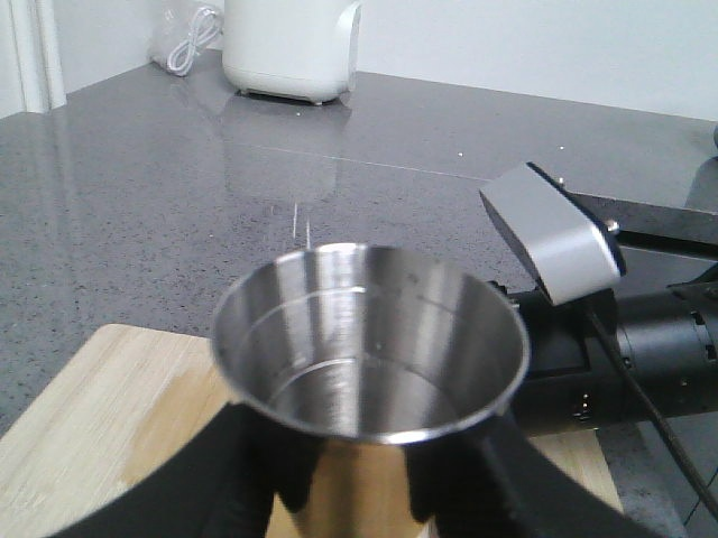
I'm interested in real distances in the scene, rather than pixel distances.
The Euclidean distance from the point at (144,30) to the point at (546,22) measures 775 millimeters.
The Euclidean distance from the point at (165,234) to the point at (628,82) measures 1081 millimeters.
The Euclidean distance from the point at (371,26) to the point at (687,225) measures 748 millimeters.
From the camera, the point at (546,22) is more distant than the point at (165,234) by 680 millimeters.
